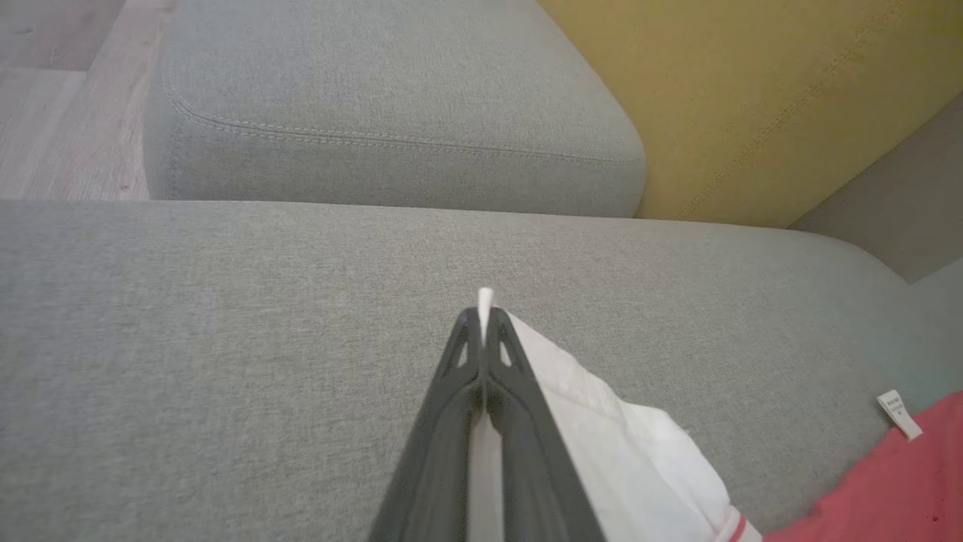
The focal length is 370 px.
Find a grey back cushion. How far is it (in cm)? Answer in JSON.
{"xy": [372, 102], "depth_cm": 32.3}
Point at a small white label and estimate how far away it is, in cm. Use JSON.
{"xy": [891, 401], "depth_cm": 24.7}
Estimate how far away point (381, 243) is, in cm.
20.9
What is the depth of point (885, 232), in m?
0.533
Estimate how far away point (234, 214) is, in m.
0.193
